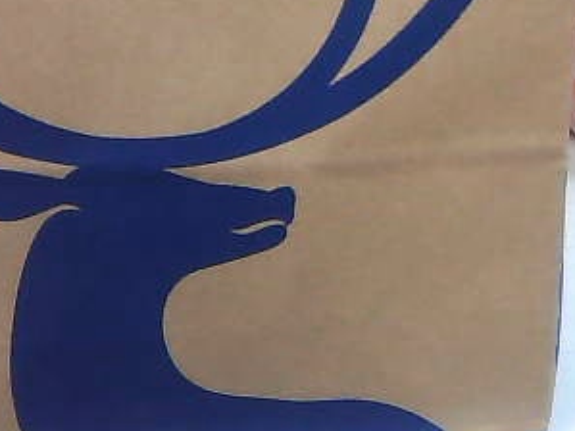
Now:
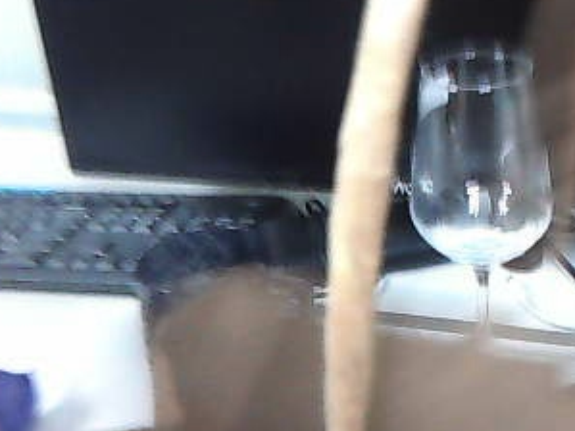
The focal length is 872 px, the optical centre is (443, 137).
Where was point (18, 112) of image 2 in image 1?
out of view
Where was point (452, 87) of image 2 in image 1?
out of view
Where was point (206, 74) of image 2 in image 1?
out of view
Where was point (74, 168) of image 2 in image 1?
out of view
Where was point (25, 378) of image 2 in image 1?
out of view
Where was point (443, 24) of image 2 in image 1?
out of view
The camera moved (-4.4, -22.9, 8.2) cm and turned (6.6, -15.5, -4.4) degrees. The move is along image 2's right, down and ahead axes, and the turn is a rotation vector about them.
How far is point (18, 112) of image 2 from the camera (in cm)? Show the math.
In image 1: out of view, so can't triangulate
Estimated depth ≈ 80.5 cm
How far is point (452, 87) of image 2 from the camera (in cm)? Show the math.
In image 1: out of view, so can't triangulate
Estimated depth ≈ 45.0 cm
